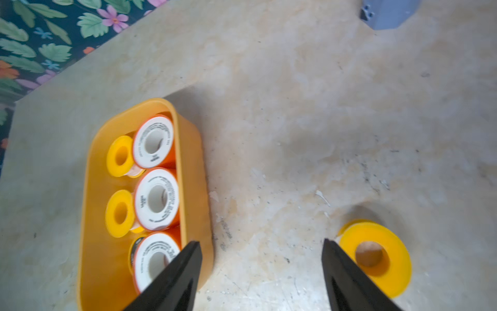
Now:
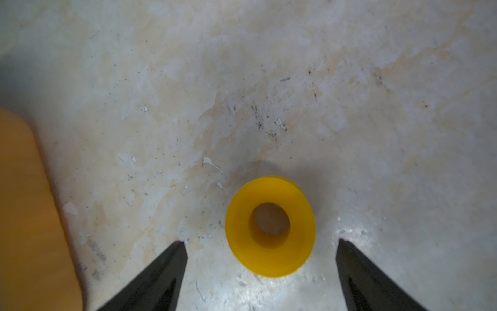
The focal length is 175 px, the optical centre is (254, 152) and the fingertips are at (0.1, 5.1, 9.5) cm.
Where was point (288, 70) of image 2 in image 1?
[398, 144]
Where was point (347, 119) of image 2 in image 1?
[447, 197]
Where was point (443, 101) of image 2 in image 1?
out of view
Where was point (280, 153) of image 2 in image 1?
[380, 206]
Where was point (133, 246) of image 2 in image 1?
[252, 235]
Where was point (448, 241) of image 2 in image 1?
out of view
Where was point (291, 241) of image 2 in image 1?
[390, 277]
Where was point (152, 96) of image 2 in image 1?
[285, 136]
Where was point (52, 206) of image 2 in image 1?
[206, 190]
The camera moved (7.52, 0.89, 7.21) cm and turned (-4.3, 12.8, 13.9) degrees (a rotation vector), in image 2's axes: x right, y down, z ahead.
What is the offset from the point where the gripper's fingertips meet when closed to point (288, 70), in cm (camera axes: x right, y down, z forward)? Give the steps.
Match in image 1: (398, 144)
Lens distortion: small
With the camera's turn undone = (398, 144) rotated by (4.3, -12.8, -13.9) degrees = (337, 107)
Disparity in x = 337 - 288 = 49 px
Pixels from centre = 337 - 254 = 83 px
Depth = (focal length · move right - pixels from centre · move ahead) / disparity = (175 · 7.52 - 83 · 7.21) / 49 = (1316 - 598.43) / 49 = 717.57 / 49 = 14.6 cm
Right of the camera ≈ 2.9 cm
Down from the camera ≈ -6.4 cm
Offset = (right, down, depth) - fingertips = (2.9, -6.4, 14.6) - (0.1, 5.1, 9.5) = (2.8, -11.5, 5.1) cm
If I closed now, would that point be between the fingertips? no
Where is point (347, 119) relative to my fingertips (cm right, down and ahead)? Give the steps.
Match in image 1: (447, 197)
Lens distortion: small
With the camera's turn undone = (447, 197) rotated by (4.3, -12.8, -13.9) degrees = (378, 142)
Disparity in x = 378 - 347 = 31 px
Pixels from centre = 378 - 254 = 124 px
Depth = (focal length · move right - pixels from centre · move ahead) / disparity = (175 · 7.52 - 124 · 7.21) / 31 = (1316 - 894.04) / 31 = 421.96 / 31 = 13.6 cm
Right of the camera ≈ 7.2 cm
Down from the camera ≈ -2.3 cm
Offset = (right, down, depth) - fingertips = (7.2, -2.3, 13.6) - (0.1, 5.1, 9.5) = (7.1, -7.4, 4.1) cm
If I closed now, would that point be between the fingertips? no
